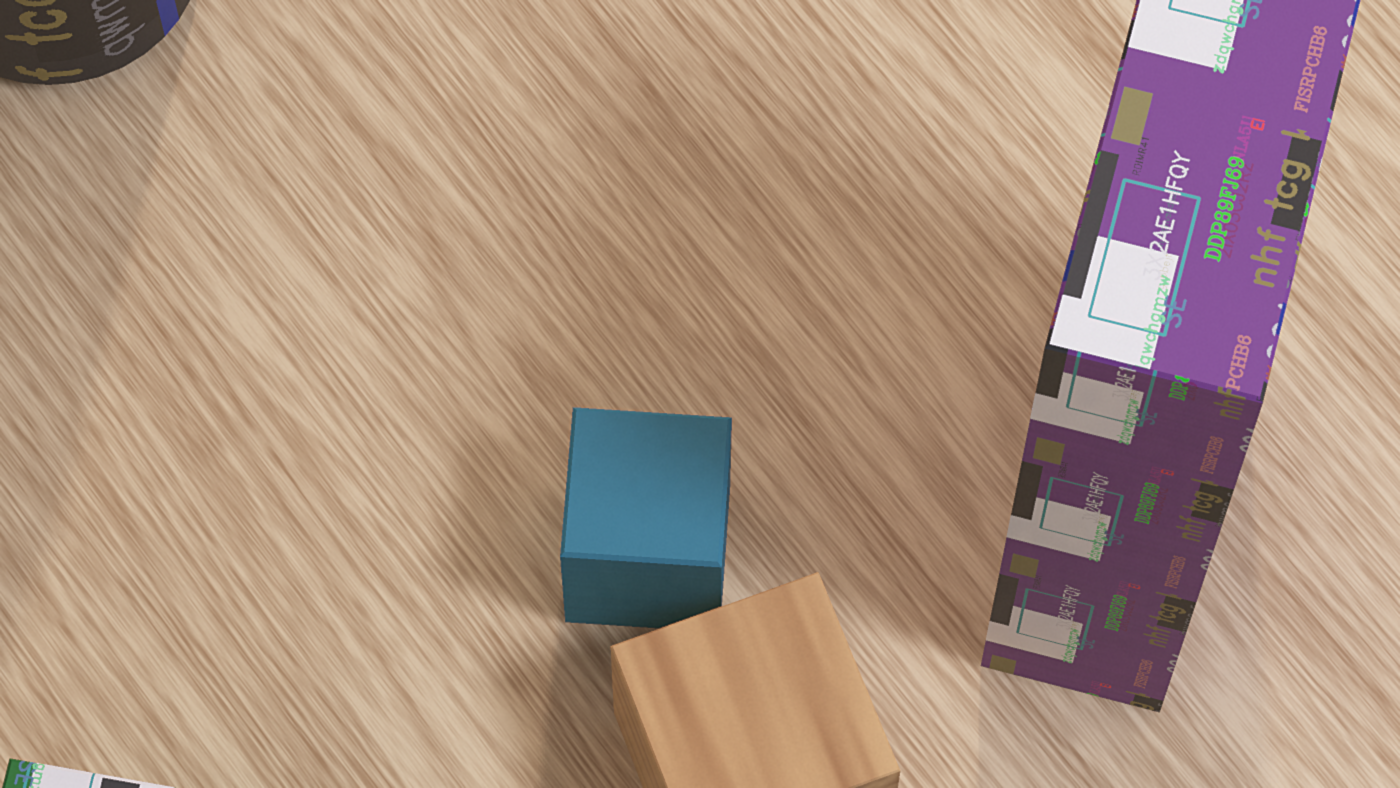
the box at x=1164, y=337 compared to point x=808, y=623, nearer - the box at x=1164, y=337
distance camera to the block at x=644, y=517 - 89.8 centimetres
camera range to point x=1220, y=193 - 77.6 centimetres
camera depth of point x=116, y=335 - 96.1 centimetres
point x=598, y=67 camera distance - 98.6 centimetres
point x=543, y=184 depth (from camera) - 97.5 centimetres
real distance the box at x=1164, y=337 to the block at x=644, y=517 - 16.7 centimetres
